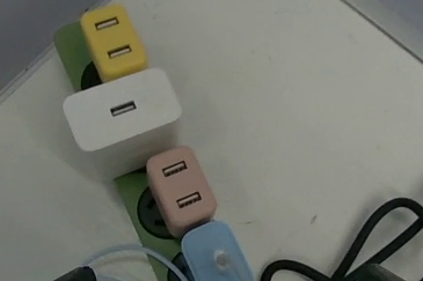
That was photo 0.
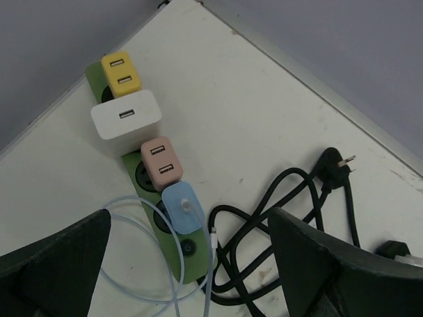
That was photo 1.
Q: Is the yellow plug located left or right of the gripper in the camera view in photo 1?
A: Left.
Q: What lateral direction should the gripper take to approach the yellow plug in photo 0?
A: Left.
